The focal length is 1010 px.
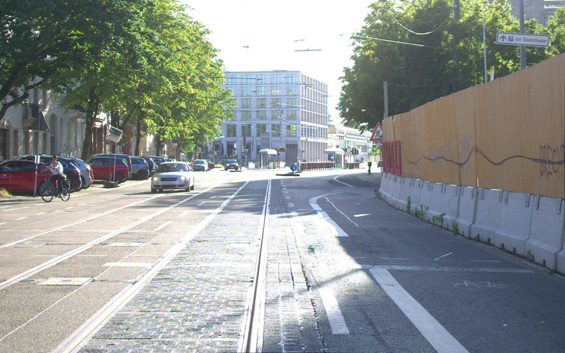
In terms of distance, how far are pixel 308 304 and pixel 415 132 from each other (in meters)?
20.8

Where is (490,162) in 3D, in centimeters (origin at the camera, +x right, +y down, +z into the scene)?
(410, -20, 1966)

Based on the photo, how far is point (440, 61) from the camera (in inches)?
2084

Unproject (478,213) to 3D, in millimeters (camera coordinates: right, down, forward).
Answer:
(3992, 808, 20354)

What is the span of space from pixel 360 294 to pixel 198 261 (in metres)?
3.87

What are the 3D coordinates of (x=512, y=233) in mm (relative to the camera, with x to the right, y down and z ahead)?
(3960, 1033, 17249)

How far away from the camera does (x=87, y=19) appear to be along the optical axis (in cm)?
3573

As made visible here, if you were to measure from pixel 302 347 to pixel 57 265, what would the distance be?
6695mm

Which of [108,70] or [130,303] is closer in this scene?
[130,303]

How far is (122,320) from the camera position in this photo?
30.1ft

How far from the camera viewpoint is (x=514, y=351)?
26.2 ft

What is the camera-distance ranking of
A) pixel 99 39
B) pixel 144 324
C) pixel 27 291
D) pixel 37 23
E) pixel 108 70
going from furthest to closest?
pixel 108 70, pixel 99 39, pixel 37 23, pixel 27 291, pixel 144 324

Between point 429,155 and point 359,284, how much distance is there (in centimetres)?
1633

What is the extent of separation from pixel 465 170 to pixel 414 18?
44644 millimetres

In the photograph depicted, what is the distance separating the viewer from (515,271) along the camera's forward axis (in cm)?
1401

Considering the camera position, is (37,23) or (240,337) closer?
(240,337)

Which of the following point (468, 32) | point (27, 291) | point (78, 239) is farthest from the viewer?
point (468, 32)

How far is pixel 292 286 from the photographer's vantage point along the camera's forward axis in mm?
11872

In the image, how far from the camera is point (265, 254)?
1571cm

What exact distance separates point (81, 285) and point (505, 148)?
954 cm

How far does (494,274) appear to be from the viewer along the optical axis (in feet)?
44.8

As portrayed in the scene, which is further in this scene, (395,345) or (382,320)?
(382,320)

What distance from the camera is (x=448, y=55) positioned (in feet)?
176
